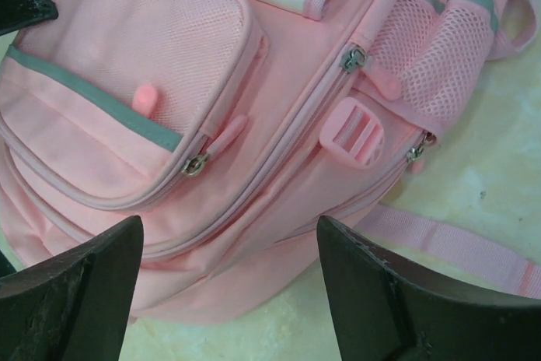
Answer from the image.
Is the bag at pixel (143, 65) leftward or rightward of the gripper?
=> Left
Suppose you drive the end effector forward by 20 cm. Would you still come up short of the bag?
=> No
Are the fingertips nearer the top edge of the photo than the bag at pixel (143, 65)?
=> No
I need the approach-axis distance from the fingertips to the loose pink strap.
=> Around 3.2 cm
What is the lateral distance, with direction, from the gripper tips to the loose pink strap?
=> Right 15.3 cm
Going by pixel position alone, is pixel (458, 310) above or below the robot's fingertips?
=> Below
